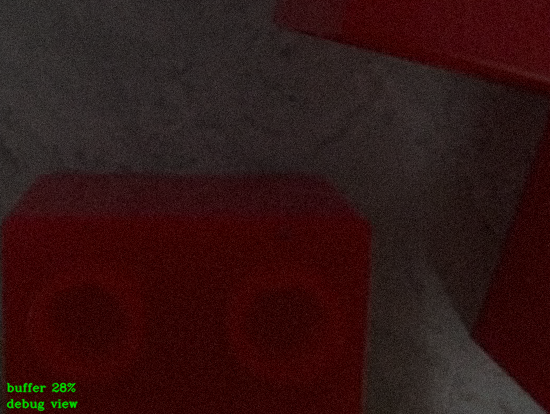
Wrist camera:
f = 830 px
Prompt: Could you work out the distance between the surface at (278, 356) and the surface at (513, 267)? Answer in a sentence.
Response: That's roughly 3.3 centimeters.

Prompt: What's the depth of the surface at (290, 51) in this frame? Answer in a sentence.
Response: It's about 8.7 centimeters away.

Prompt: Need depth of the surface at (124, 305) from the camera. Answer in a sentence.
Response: I'd estimate 6.8 centimeters.

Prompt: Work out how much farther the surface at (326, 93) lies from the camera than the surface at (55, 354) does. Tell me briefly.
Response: Something like 2.1 centimeters.

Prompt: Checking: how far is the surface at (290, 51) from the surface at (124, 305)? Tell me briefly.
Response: ~3.4 centimeters

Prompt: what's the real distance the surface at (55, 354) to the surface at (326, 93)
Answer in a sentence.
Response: They're about 4.0 centimeters apart.

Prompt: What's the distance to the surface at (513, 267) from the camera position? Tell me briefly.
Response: Depth: 9.3 centimeters.

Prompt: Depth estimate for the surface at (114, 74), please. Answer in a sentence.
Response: The surface at (114, 74) sits about 8.5 centimeters away.

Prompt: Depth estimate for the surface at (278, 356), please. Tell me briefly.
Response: Close to 7.2 centimeters.

